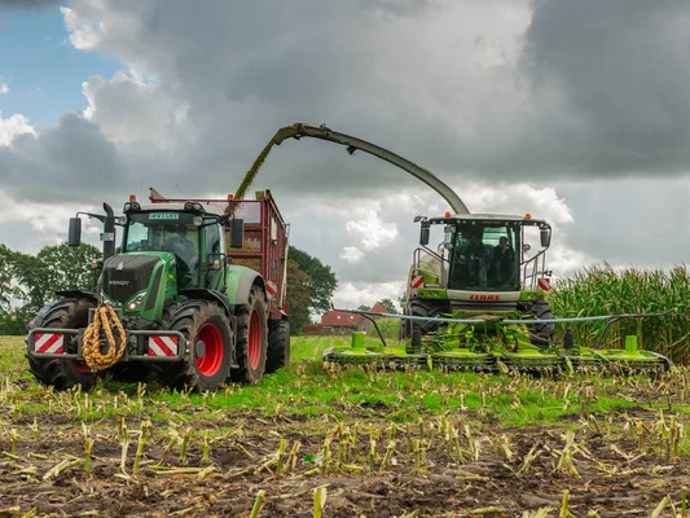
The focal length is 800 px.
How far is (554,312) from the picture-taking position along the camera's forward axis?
20.7 m

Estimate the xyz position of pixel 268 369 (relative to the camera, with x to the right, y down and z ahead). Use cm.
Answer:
(-133, 192, 1395)

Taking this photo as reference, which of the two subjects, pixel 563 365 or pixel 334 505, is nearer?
pixel 334 505

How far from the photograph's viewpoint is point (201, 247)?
33.9 ft

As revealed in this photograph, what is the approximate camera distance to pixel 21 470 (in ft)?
14.7

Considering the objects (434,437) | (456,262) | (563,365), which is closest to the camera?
(434,437)

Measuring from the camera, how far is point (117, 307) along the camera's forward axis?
31.0 ft

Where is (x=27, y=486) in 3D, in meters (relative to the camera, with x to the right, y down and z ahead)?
(-1.65, 1.18, 4.16)

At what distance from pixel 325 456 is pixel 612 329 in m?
15.1

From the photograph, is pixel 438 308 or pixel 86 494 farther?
pixel 438 308

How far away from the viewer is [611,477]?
15.0 ft

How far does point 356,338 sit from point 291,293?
39.1 m

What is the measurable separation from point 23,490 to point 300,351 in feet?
66.0

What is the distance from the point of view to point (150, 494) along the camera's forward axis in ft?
13.0

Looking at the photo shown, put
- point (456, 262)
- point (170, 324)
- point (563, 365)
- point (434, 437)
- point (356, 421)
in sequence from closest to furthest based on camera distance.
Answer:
point (434, 437) < point (356, 421) < point (170, 324) < point (563, 365) < point (456, 262)

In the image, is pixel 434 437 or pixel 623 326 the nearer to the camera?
pixel 434 437

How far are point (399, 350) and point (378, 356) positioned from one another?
0.75 metres

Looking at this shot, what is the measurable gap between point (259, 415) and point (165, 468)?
2.97 metres

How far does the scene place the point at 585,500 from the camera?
3.98 m

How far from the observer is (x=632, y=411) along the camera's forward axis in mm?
8012

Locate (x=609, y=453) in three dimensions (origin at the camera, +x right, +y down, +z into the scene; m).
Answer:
(1.72, 1.27, 5.27)

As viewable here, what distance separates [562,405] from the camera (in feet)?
26.5

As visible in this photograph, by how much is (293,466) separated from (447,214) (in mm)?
10884
